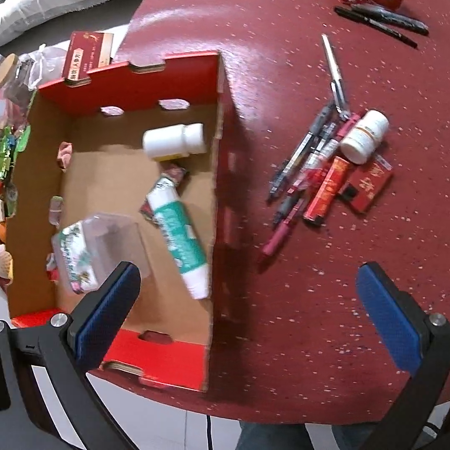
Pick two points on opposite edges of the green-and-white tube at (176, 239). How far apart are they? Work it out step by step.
Actual size ≈ 2.9 cm
Edges: (166, 243), (194, 232)
Apparent size = √((194 − 166)² + (243 − 232)²) = 30 px
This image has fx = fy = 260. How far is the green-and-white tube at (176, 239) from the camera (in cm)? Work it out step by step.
Distance = focal length × actual size ÷ apparent size = 260 × 2.9 ÷ 30 = 25.1 cm
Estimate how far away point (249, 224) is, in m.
0.27
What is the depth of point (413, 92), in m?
0.28
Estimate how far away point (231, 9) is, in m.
0.32
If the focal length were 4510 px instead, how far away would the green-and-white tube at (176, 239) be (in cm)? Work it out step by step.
Distance = focal length × actual size ÷ apparent size = 4510 × 2.9 ÷ 30 = 436.0 cm
